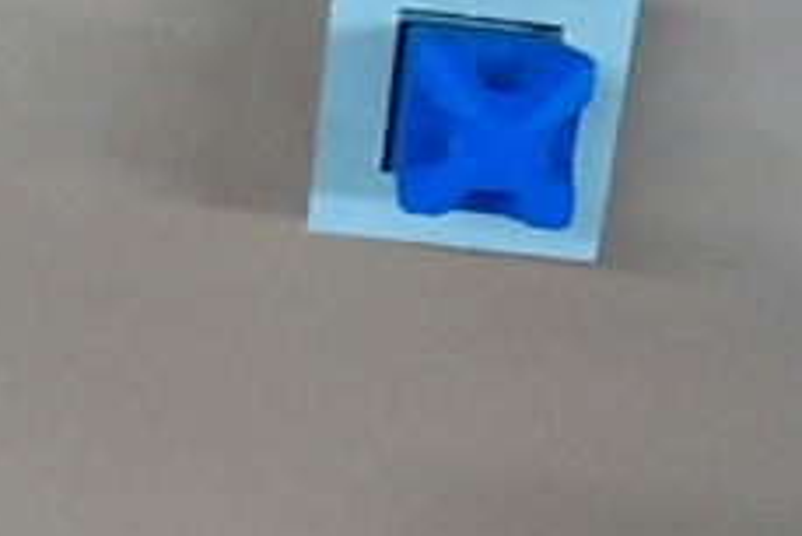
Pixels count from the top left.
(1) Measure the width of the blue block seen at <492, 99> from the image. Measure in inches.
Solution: 1.9 inches.
